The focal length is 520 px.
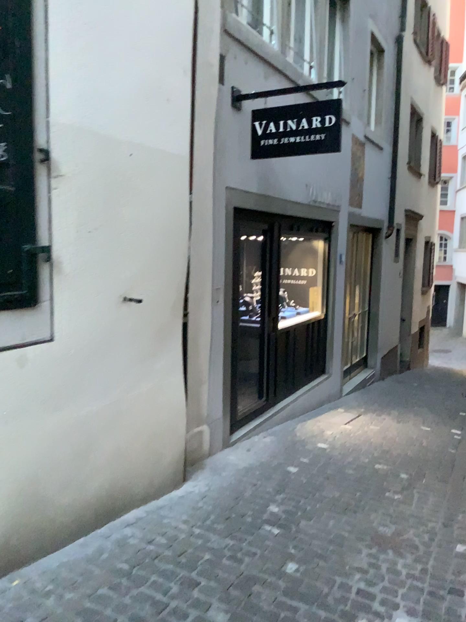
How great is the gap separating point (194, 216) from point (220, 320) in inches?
37.9

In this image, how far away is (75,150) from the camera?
2426 millimetres

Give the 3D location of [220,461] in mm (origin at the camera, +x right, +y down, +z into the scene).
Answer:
(-91, 1284, 4238)

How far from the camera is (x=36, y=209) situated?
2260mm

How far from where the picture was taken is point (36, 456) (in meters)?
2.37

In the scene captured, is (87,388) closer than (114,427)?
Yes

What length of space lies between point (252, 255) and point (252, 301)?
0.43m

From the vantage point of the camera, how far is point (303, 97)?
4117mm

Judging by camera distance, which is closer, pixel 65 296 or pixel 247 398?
pixel 65 296

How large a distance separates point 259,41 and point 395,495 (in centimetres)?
385

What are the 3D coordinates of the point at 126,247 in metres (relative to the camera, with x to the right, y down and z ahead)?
(-0.57, -0.30, 2.79)

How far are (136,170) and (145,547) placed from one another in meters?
1.97

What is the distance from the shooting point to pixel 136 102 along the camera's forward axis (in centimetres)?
275

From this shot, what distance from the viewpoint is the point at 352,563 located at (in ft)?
8.89

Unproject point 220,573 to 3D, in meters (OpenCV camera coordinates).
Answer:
(-0.05, 1.29, 2.48)

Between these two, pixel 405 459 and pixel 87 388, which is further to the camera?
pixel 405 459

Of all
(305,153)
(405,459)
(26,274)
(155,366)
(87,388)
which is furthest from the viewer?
(405,459)

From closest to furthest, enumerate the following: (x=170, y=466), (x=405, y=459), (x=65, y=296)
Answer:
1. (x=65, y=296)
2. (x=170, y=466)
3. (x=405, y=459)

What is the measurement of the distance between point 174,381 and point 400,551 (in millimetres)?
1656

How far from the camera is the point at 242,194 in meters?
4.51

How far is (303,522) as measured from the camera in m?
3.17

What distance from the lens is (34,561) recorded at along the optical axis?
2.43 metres

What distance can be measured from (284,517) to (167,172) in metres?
2.21
